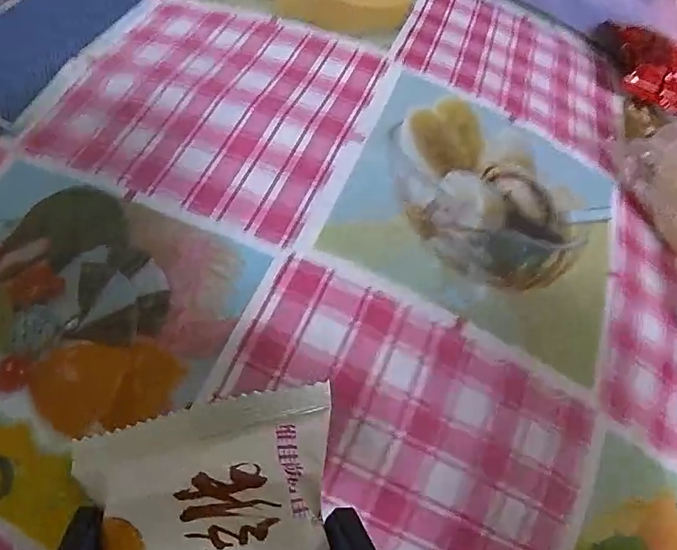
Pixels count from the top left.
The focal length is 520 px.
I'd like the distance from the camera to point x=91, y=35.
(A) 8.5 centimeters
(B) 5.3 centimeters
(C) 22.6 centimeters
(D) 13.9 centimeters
C
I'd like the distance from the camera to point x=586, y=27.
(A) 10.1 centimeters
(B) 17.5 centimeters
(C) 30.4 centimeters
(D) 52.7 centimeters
C
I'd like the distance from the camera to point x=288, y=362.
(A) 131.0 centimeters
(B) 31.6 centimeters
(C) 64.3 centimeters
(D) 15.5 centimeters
D
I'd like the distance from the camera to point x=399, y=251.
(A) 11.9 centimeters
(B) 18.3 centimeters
B
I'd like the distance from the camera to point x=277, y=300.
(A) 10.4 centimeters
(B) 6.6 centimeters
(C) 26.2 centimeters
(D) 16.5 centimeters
D
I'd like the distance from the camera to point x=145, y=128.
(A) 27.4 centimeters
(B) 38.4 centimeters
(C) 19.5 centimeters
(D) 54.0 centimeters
C
